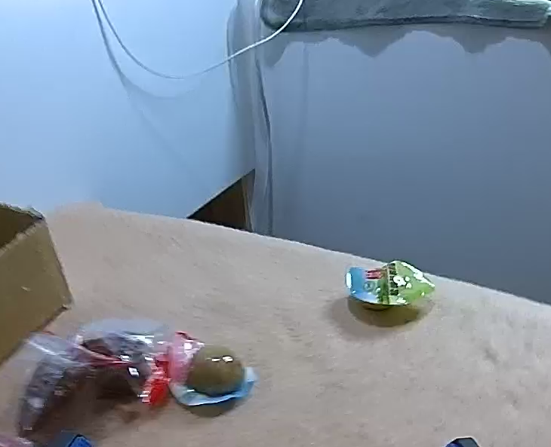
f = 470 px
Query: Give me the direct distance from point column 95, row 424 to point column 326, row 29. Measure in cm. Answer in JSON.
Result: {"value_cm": 63.6}
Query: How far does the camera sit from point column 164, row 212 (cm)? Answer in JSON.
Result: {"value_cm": 65.6}
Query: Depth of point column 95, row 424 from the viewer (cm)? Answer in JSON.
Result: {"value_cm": 20.4}
